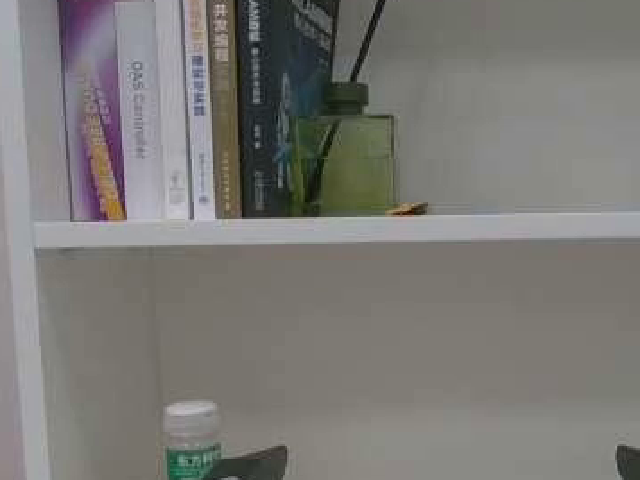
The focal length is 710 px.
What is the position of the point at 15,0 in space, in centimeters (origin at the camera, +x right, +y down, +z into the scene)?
(-20.3, -16.0, 52.2)

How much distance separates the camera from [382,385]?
737mm

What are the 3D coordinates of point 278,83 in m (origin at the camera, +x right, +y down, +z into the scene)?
(-0.031, -0.124, 0.584)

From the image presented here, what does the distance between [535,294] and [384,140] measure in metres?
0.25

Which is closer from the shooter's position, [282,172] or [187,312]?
[282,172]

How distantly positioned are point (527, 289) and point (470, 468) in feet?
0.66

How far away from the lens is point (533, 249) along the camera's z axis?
71.8 centimetres

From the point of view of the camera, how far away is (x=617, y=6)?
0.70m

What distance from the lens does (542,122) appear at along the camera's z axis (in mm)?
716

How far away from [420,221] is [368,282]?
24.7 centimetres

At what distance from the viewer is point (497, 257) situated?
0.71 m

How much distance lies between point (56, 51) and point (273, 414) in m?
0.40

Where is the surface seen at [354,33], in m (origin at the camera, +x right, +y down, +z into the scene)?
(0.036, -0.209, 0.737)

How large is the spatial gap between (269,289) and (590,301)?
0.34m

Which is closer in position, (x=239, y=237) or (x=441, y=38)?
(x=239, y=237)

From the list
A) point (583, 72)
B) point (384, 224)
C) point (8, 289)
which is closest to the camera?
point (384, 224)

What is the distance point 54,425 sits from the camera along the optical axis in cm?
53.7

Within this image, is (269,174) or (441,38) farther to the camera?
(441,38)

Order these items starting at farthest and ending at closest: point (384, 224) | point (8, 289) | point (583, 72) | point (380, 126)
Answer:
point (8, 289) > point (583, 72) > point (380, 126) > point (384, 224)

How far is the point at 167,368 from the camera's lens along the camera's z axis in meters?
0.76

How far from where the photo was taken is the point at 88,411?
594 millimetres

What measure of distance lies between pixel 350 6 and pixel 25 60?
13.05 inches

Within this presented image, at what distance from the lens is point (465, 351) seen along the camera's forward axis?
2.386 ft
